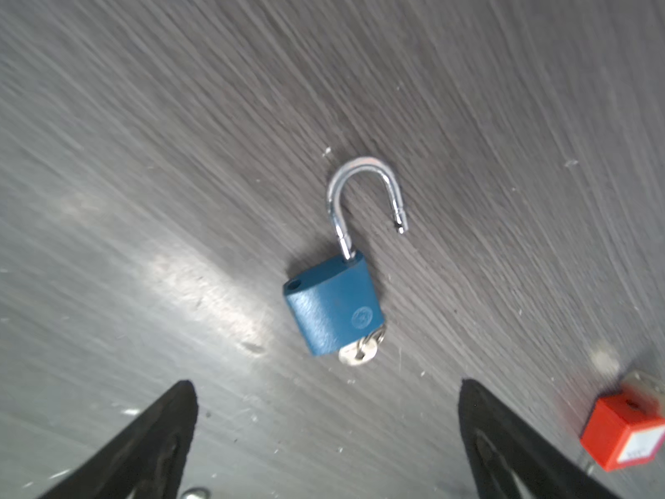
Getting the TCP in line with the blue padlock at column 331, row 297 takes 0.004 metres to the right and 0.014 metres up.
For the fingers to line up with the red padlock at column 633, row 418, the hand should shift 0.203 metres to the right.
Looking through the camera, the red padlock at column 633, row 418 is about 0.182 metres away.
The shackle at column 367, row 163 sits 0.083 metres from the gripper's fingertips.
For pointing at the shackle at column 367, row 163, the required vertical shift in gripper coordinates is up.
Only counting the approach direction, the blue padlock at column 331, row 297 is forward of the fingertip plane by 0.033 metres.
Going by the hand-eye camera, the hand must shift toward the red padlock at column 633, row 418 down.
